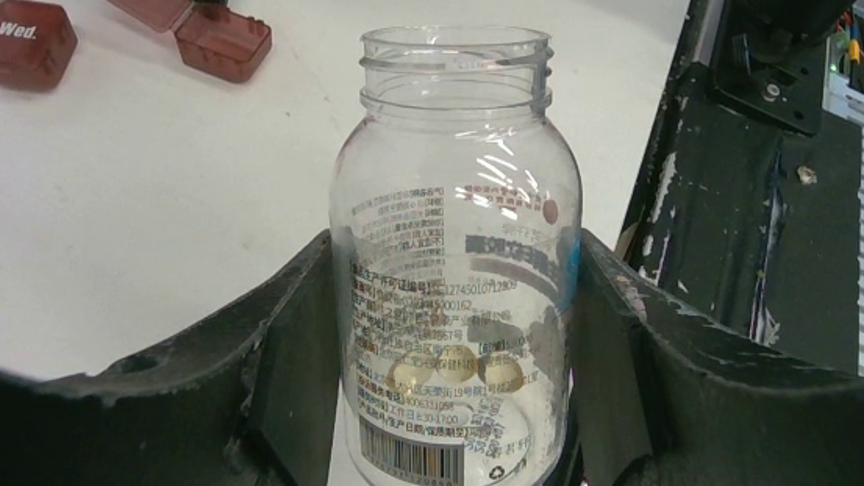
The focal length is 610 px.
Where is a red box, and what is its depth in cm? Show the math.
Pixel: (22, 50)
Edges: (4, 85), (45, 4)
Apparent span = sqrt((45 - 4)^2 + (85 - 4)^2) = 91 px
True span ≈ 4.0 cm
Depth = focal length * true span / apparent span = 610 * 4.0 / 91 = 26.8 cm
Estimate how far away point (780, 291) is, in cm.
29.6
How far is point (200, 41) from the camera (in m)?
0.279
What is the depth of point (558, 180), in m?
0.113
